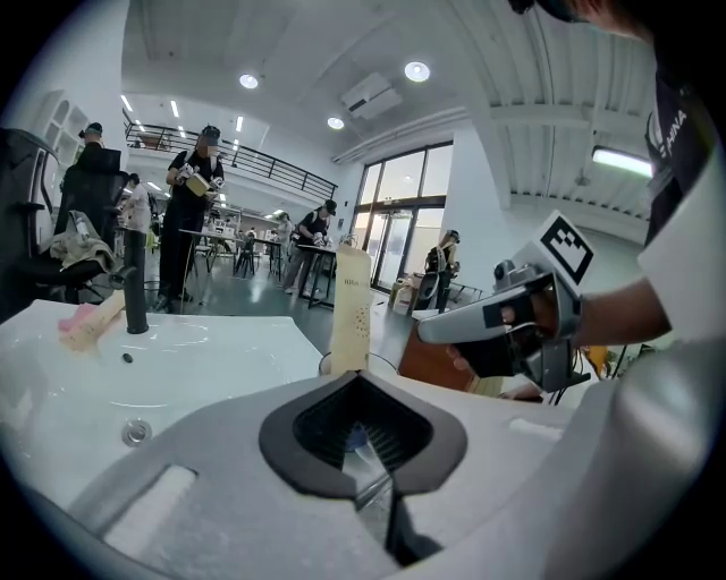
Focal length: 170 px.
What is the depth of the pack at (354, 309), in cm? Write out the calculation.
Actual span ≈ 3.9 cm
Edge pixels: (334, 309), (370, 310)
Span in the image = √((370 − 334)² + (310 − 309)²) = 36 px
Depth = focal length × actual span / span in the image = 170 × 3.9 / 36 = 18.4 cm
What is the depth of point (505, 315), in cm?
12.0
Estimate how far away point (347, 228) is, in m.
5.732
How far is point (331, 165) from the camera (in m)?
5.804
